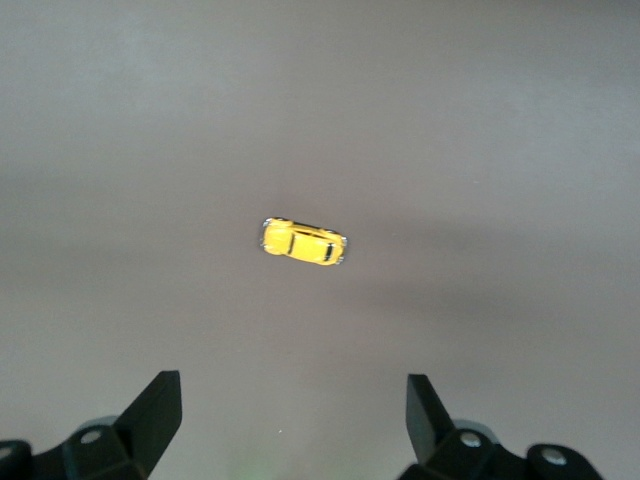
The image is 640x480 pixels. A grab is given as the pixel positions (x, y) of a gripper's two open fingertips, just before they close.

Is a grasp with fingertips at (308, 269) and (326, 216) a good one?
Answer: Yes

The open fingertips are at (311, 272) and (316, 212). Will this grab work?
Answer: Yes

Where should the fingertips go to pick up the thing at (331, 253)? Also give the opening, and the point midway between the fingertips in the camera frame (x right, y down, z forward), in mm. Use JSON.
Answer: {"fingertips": [[300, 261], [309, 219]], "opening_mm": 60, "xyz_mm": [-23, 0, 520]}

